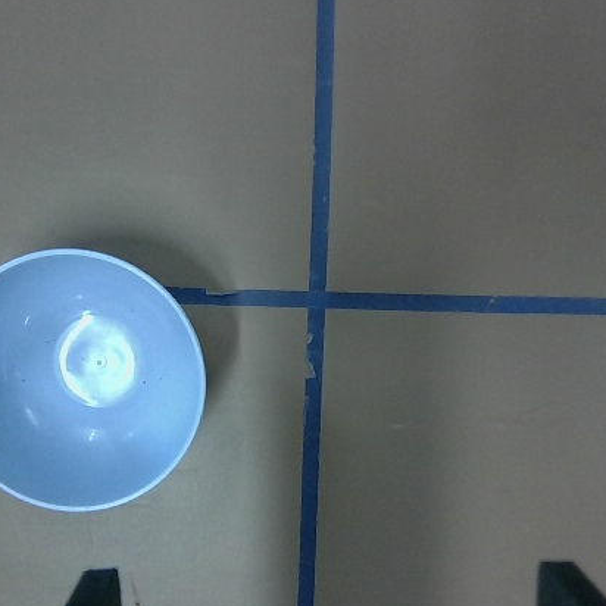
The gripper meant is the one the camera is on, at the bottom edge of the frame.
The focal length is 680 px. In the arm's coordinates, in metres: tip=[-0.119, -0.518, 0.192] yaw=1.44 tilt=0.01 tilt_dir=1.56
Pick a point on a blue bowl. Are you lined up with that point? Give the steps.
Blue bowl: at (72, 369)
Spot straight below the gripper: (293, 386)
Offset right in the image ≈ -0.129 m
Offset up in the image ≈ 0.013 m
Image right, in the arm's axes = (cos(yaw), sin(yaw)) = (cos(1.44), sin(1.44)) = (0.130, 0.991)
Image up, in the arm's axes = (-sin(yaw), cos(yaw)) = (-0.991, 0.130)
Move = offset right · image right + offset up · image up = -0.129 · (0.130, 0.991) + 0.013 · (-0.991, 0.130) = (-0.030, -0.126) m
New position = tip + move = (-0.119, -0.518) + (-0.030, -0.126) = (-0.149, -0.644) m
Distance to move = √((-0.030)² + (-0.126)²) = 0.130 m
Lined up (within 0.02 m)? 0.130 ≥ 0.02, so no
